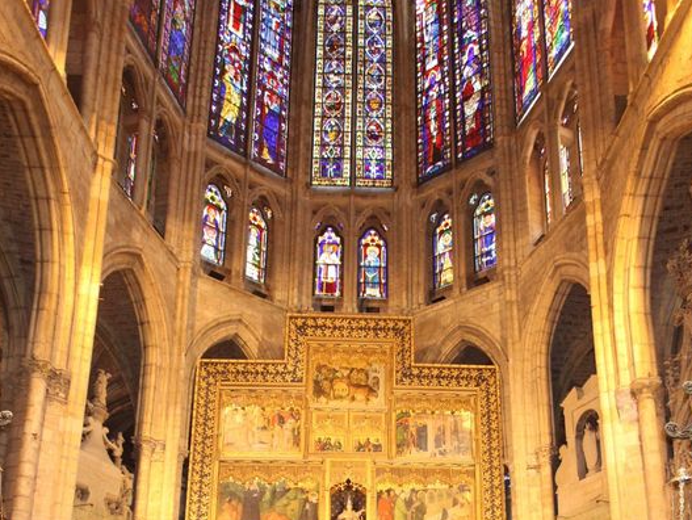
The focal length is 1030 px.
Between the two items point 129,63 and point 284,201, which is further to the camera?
point 284,201

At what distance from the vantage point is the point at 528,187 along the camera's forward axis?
79.1 feet

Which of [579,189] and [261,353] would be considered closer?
[579,189]

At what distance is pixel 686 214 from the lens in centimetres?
1742

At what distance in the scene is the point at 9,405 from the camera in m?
16.4

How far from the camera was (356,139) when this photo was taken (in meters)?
29.1

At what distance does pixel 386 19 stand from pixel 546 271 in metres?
11.7

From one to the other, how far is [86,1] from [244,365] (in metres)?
8.10

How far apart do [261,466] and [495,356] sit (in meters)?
6.34

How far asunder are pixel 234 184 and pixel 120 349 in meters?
5.30

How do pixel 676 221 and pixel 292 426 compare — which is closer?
pixel 676 221

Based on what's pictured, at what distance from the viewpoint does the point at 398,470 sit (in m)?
21.5

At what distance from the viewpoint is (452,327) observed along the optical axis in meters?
25.3

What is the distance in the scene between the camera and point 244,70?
28136 mm

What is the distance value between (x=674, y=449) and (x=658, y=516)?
3.89ft

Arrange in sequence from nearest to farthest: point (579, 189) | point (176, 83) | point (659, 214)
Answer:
1. point (659, 214)
2. point (579, 189)
3. point (176, 83)

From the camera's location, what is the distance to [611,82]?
19728mm

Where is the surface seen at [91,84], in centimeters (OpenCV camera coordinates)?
(-474, -326, 1925)

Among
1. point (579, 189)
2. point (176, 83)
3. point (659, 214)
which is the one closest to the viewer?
point (659, 214)

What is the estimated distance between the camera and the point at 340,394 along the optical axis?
22.1 metres

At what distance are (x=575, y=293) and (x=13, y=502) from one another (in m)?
12.5

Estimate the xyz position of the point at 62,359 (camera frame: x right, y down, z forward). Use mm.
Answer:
(-4653, 1628, 16965)

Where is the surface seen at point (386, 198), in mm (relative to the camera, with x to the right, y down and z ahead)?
(1124, -1683, 28249)
